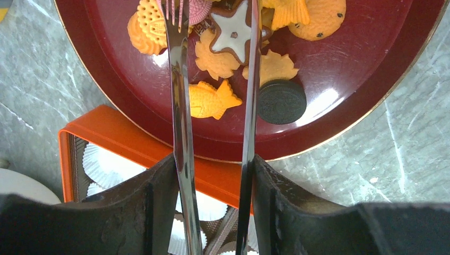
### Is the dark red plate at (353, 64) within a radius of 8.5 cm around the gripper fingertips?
No.

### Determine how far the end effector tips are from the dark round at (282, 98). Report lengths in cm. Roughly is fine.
My estimate: 9 cm.

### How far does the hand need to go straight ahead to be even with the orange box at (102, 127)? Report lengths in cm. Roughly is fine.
About 8 cm along the axis.

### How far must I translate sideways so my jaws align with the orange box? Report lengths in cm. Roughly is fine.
13 cm to the left, approximately.

